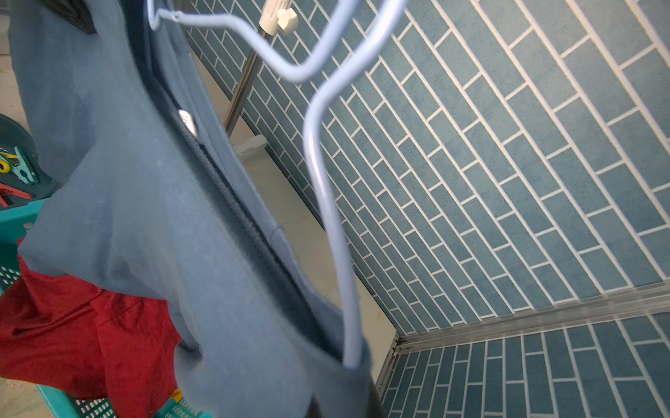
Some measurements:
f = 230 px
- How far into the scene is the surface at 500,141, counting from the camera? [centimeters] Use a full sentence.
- Looking through the camera, the surface at 500,141 is about 45.8 centimeters away.
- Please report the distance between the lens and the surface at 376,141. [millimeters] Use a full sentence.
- The camera sees the surface at 376,141 at a depth of 586 millimeters.
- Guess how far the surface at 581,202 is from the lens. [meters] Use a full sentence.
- Measured from the camera, the surface at 581,202 is 0.433 meters away.
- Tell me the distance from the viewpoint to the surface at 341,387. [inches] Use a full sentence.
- The distance from the camera to the surface at 341,387 is 2.8 inches.
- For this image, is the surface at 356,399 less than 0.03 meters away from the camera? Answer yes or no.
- No.
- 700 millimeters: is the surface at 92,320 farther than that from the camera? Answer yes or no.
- No.
